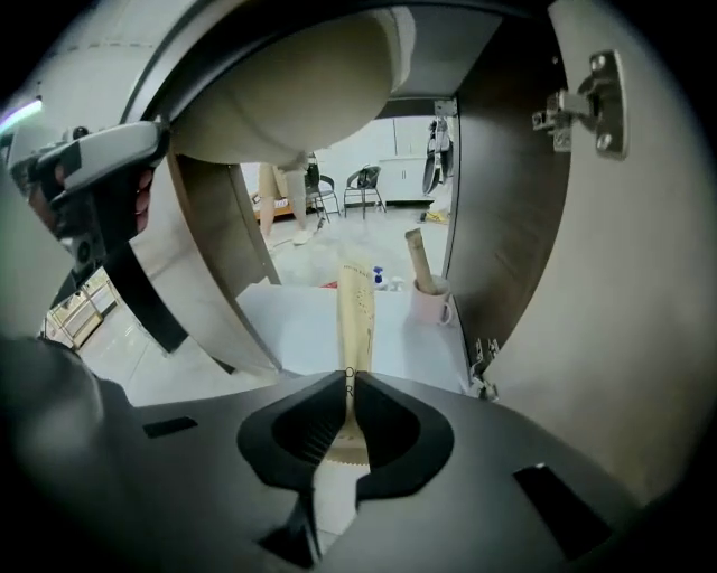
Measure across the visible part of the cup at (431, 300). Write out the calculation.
Physical span ≈ 7.7 cm
Endpoints: (411, 300), (448, 300)
Span in pixels = 448 − 411 = 37 px
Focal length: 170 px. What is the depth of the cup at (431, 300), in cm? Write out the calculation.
Depth = focal length × physical span ÷ span in pixels = 170 × 7.7 ÷ 37 = 35.4 cm
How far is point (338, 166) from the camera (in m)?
2.56
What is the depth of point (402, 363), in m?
0.30
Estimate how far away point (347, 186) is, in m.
2.33
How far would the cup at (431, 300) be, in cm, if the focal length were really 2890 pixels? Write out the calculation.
Depth = focal length × physical span ÷ span in pixels = 2890 × 7.7 ÷ 37 = 601.4 cm
